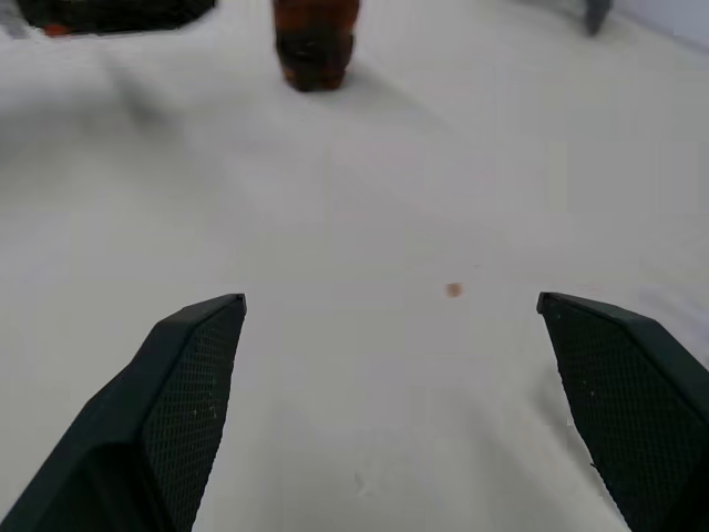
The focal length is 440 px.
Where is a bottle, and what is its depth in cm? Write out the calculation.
Location: (299, 36)
Edge pixels: (276, 45), (352, 45)
Size in pixels = 352 - 276 = 76 px
Actual size ≈ 6.0 cm
Depth = focal length * actual size / size in pixels = 440 * 6.0 / 76 = 34.7 cm
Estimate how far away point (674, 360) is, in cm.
6.7
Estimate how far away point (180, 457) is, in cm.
6.6
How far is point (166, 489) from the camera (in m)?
0.062
